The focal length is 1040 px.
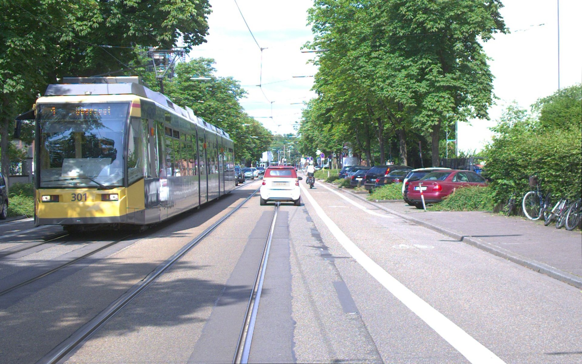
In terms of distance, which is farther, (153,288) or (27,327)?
(153,288)

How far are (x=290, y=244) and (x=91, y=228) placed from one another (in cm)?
421

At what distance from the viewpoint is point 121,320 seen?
10.3 meters

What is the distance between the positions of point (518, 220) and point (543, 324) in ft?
57.4

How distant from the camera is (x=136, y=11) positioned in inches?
1802

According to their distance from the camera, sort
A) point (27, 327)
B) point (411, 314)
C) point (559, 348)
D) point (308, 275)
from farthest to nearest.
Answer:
point (308, 275) > point (411, 314) > point (27, 327) > point (559, 348)

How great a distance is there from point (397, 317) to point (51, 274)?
253 inches

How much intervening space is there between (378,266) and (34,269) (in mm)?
5233

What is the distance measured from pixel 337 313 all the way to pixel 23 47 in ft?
84.0

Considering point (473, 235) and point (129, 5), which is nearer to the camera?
point (473, 235)

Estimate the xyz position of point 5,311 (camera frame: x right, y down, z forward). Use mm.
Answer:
(-2987, 1398, 10947)

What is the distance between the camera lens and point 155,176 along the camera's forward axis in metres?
22.4

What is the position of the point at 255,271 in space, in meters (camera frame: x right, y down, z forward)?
(-0.50, 1.36, 15.32)

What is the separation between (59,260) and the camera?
57.0 feet

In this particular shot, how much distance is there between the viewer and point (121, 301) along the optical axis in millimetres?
11861

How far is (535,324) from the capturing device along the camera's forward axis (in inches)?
396

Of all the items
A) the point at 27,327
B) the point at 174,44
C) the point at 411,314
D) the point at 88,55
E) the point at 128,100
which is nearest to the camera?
the point at 27,327

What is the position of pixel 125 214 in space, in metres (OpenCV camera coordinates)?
(-3.28, 0.73, 20.88)

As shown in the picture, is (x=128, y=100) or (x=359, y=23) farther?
(x=359, y=23)

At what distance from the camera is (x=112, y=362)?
8117 mm

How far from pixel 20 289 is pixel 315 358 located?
6075mm

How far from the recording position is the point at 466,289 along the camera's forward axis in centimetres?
1302

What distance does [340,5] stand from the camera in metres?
59.8
